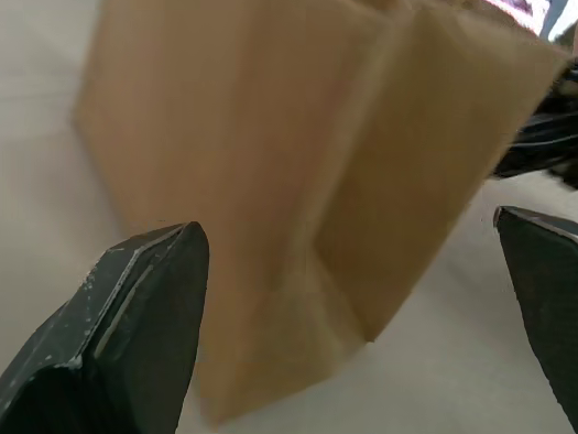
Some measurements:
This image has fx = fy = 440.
viewer distance to the surface at [66, 308]	62 mm
depth reading for the surface at [135, 297]	64 mm
the surface at [568, 317] depth (from camera)	71 mm
camera range to the surface at [127, 271]	68 mm
the surface at [174, 291] depth (from camera)	75 mm
the surface at [161, 433] camera depth	67 mm
the surface at [183, 358] range from camera	78 mm
3D distance between the surface at [135, 297] and the surface at [568, 317]	70 mm
